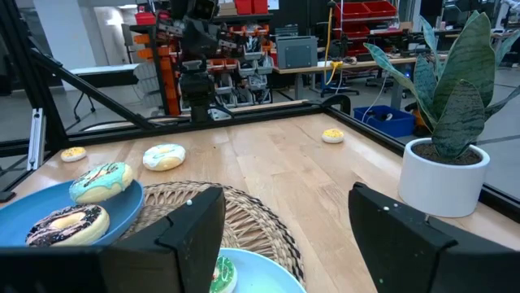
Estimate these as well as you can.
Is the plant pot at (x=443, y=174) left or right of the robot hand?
I'm going with right.
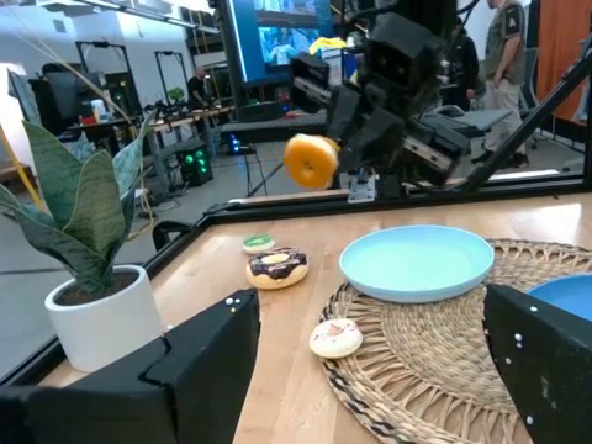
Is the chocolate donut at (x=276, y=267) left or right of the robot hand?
I'm going with left.
